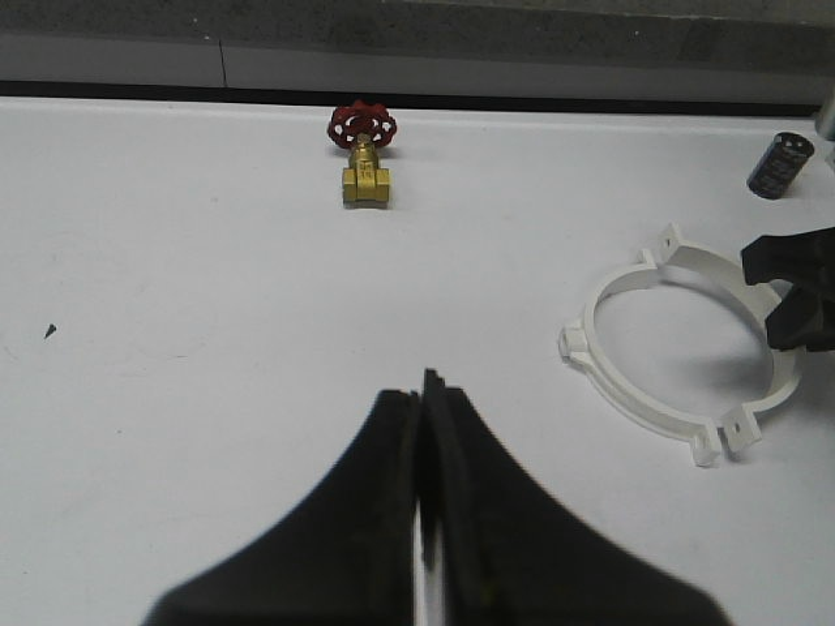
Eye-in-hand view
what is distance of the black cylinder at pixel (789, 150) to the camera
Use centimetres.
Depth: 48.8 cm.

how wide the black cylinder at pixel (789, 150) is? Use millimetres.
Roughly 29 mm.

